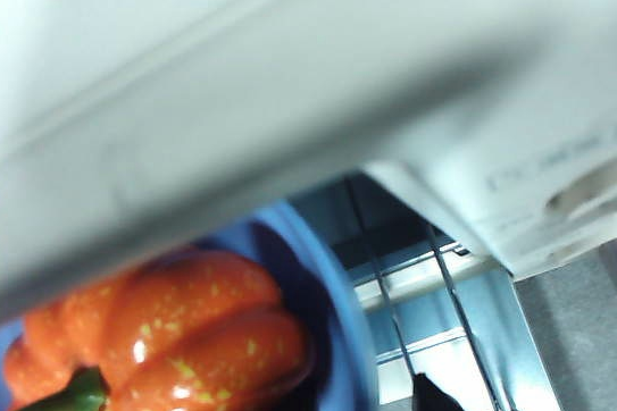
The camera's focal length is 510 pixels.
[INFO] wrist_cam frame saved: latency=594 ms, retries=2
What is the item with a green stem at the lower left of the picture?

A pepper

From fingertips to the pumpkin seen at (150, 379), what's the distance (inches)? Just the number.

1.9

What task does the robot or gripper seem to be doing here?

Moving a pepper into or out of a bowl

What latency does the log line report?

594 ms

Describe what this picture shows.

A shiny orange-red pepper sits in a blue bowl beside a metal wire rack, with a blurry white object covering much of the top of the view.

